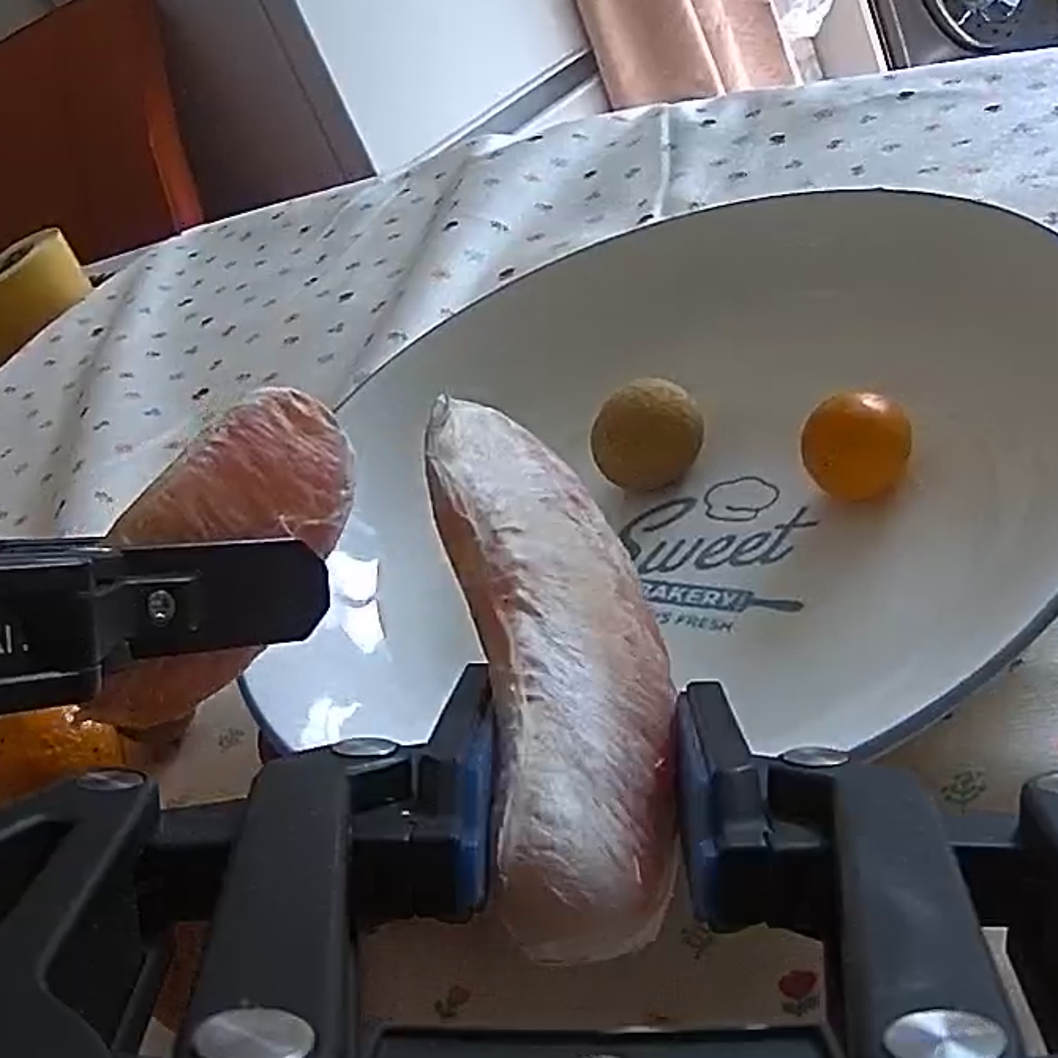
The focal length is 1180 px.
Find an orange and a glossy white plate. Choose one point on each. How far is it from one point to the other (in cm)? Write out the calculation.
Orange: pixel (851, 433), depth ≈ 24.9 cm
Glossy white plate: pixel (844, 626), depth ≈ 22.7 cm
Offset across the image ≈ 3.8 cm
Depth offset = 24.9 - 22.7 = 2.2 cm
Distance = √(offset across the image² + depth offset²) = √(3.8² + 2.2²) = 4.4 cm
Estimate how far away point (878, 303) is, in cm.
28.9
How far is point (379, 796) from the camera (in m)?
0.10
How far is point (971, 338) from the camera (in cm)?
26.3
